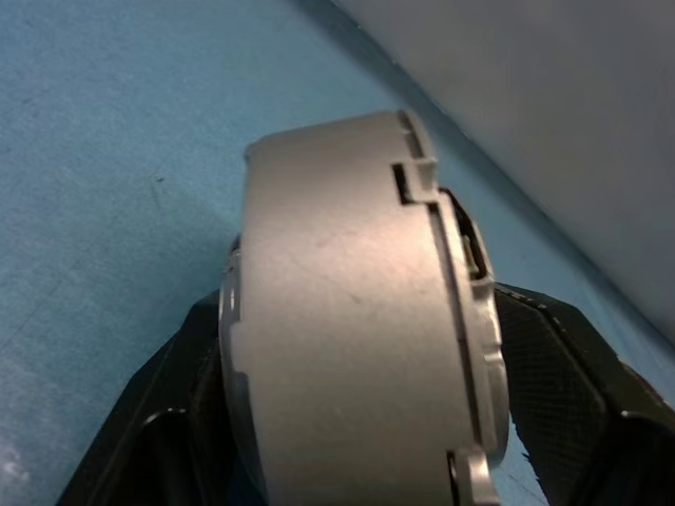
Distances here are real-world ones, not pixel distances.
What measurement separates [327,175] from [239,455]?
5.1 centimetres

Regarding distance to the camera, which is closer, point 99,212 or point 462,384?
point 462,384

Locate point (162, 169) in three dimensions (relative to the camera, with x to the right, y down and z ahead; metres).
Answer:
(-0.056, -0.028, 0.132)

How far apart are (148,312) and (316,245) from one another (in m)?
0.058

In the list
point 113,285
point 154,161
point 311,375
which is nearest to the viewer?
point 311,375

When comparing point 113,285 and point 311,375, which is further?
point 113,285

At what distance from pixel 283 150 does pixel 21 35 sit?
0.107m

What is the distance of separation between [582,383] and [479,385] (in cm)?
1.7

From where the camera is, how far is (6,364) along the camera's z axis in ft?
0.251

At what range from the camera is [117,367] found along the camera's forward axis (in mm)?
90

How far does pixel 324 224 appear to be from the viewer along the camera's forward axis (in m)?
0.068

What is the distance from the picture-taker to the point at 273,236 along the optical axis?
69mm

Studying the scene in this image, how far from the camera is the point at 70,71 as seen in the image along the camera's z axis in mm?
129

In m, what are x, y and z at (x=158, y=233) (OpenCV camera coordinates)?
(-0.051, -0.007, 0.118)

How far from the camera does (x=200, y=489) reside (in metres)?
0.064

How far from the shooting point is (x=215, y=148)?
0.156 metres

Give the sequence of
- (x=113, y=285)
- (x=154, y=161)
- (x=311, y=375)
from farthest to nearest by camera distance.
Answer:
1. (x=154, y=161)
2. (x=113, y=285)
3. (x=311, y=375)

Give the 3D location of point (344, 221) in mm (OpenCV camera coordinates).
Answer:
(1, -6, 68)

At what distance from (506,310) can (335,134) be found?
1.92 inches

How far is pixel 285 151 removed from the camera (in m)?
0.080

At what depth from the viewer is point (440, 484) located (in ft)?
0.201

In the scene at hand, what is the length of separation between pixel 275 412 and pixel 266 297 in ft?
0.056
